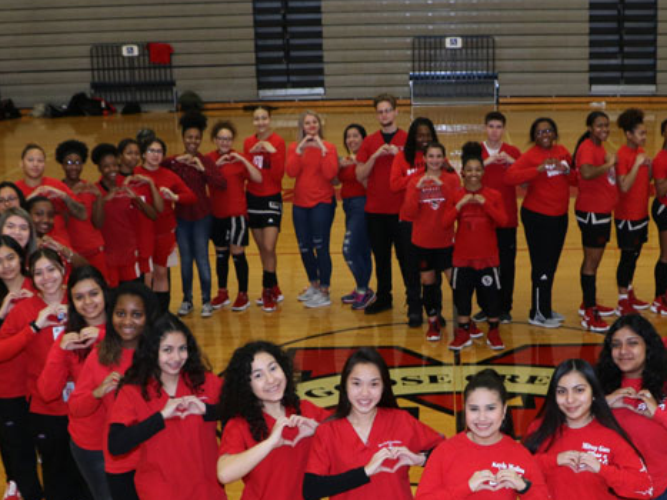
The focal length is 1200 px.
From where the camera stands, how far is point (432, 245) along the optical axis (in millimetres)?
9502

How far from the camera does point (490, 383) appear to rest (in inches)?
175

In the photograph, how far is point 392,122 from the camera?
34.8 feet

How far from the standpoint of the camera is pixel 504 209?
9516mm

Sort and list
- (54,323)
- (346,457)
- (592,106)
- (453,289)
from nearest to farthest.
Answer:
(346,457) → (54,323) → (453,289) → (592,106)

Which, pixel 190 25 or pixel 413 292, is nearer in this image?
pixel 413 292

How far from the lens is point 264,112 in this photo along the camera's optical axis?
1097cm

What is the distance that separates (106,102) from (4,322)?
18.8 meters

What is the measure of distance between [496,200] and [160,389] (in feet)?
15.6

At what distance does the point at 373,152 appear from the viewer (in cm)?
1035

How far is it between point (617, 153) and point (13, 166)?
11.4 metres

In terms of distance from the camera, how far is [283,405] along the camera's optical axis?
484 centimetres

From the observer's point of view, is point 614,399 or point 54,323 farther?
point 54,323

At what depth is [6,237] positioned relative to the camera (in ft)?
21.8

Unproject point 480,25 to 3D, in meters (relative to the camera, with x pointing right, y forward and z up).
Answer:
(2.91, 24.00, 4.41)

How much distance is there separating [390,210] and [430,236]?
0.93m

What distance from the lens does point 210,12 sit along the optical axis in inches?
959

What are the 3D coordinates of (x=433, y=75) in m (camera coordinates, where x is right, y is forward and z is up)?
(1.99, 24.07, 3.44)

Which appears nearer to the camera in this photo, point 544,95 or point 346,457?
point 346,457

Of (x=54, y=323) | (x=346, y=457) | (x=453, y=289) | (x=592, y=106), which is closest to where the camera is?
(x=346, y=457)

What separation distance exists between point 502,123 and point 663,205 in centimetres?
162

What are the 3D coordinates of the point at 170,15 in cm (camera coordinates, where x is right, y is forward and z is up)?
(-316, 2450, 457)

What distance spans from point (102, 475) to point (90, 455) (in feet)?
0.41
